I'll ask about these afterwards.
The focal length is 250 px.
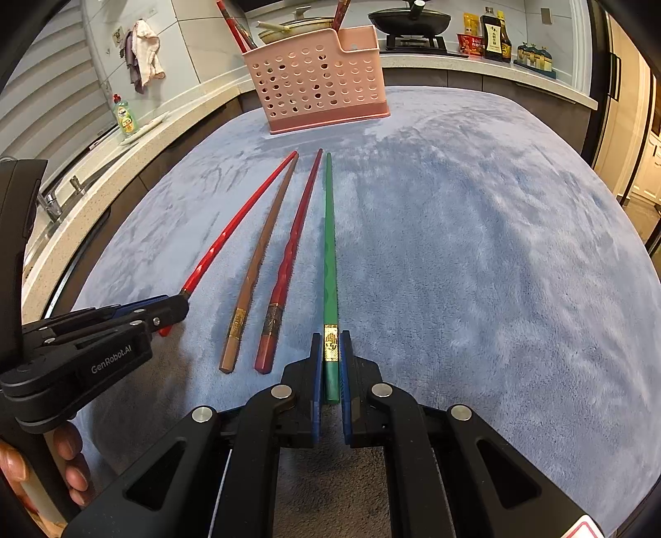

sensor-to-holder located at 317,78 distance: 26.6 cm.
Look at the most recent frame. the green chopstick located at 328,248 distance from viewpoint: 16.2 cm.
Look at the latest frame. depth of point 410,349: 11.7 cm.
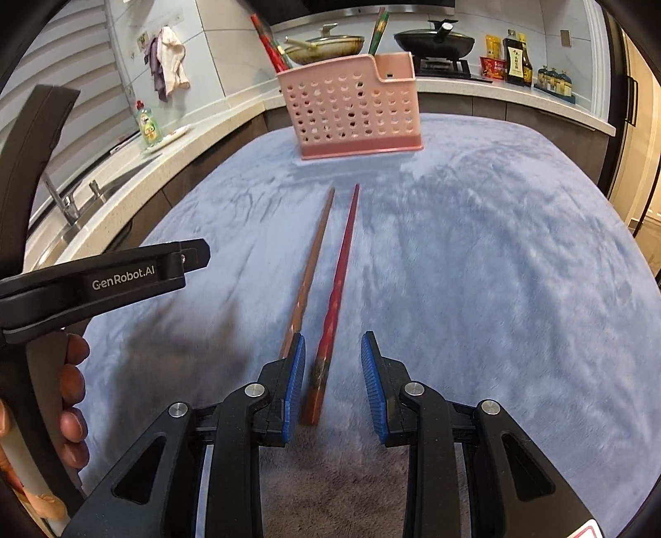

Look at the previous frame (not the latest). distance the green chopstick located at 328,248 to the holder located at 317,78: 26.8 cm.
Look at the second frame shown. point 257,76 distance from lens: 83.8 cm.
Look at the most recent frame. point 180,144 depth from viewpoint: 47.5 cm.
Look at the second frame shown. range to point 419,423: 6.4 cm.
